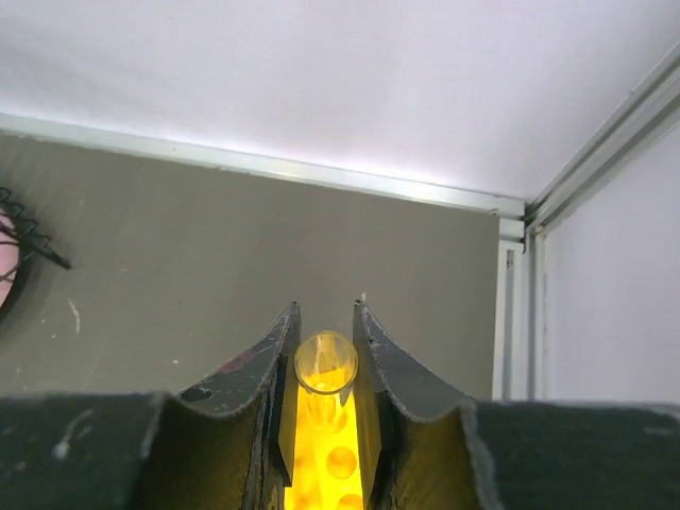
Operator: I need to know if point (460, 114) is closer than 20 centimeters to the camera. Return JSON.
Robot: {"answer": false}
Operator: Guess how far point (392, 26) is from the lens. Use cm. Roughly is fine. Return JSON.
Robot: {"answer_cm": 32}
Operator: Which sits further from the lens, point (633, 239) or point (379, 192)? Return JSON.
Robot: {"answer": "point (379, 192)"}
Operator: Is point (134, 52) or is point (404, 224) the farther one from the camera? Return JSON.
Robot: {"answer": "point (404, 224)"}
